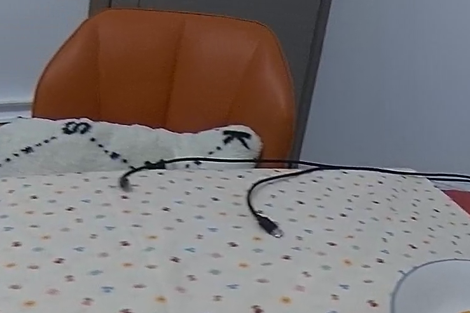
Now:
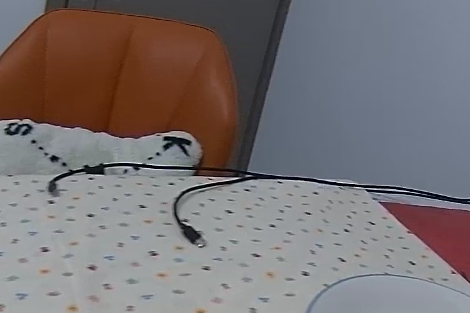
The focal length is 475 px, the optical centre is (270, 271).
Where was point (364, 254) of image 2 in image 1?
[433, 241]
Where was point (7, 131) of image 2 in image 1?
[65, 130]
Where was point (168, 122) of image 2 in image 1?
[225, 116]
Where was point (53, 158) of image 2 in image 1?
[113, 155]
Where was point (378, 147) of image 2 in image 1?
[430, 135]
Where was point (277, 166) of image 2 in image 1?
[329, 157]
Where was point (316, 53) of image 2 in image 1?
[362, 43]
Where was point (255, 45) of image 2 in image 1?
[300, 37]
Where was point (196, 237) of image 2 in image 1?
[273, 228]
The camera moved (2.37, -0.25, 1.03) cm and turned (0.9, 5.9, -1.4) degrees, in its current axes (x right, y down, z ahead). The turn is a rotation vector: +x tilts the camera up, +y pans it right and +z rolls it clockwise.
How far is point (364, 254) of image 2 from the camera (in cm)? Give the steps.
Same point in image 1: (433, 241)
Lens distortion: too large to triangulate
Depth by eye ≈ 47.4 cm
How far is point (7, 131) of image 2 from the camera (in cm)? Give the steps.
Same point in image 1: (65, 130)
Lens distortion: too large to triangulate
Depth by eye ≈ 66.7 cm
